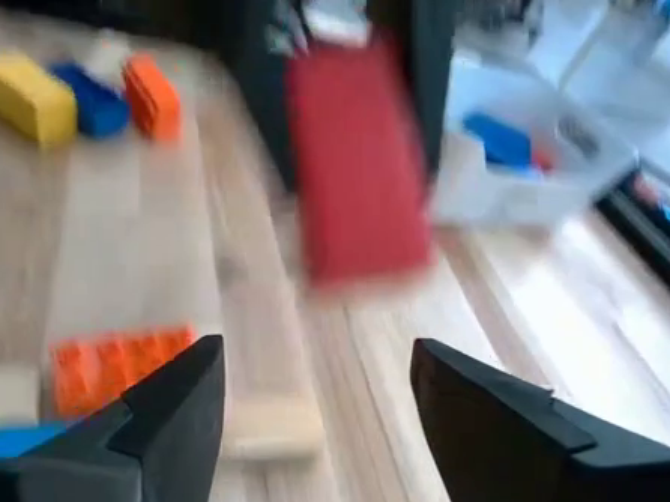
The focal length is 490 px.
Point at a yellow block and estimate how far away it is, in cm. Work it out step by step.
Pixel: (24, 95)
Opposite edges: (9, 121), (45, 71)
Size in the image = √((45 - 9)² + (121 - 71)²) = 62 px
Physical size ≈ 4.1 cm
Depth = focal length × physical size / size in the image = 490 × 4.1 / 62 = 32.4 cm
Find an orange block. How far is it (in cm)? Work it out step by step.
Pixel: (147, 90)
Opposite edges: (130, 105), (174, 90)
Size in the image = √((174 - 130)² + (105 - 90)²) = 46 px
Physical size ≈ 3.5 cm
Depth = focal length × physical size / size in the image = 490 × 3.5 / 46 = 37.3 cm
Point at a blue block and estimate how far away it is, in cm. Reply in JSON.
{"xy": [101, 105], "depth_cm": 33.3}
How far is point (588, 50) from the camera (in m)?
4.299
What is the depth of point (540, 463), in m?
0.061
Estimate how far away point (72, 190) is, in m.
0.301
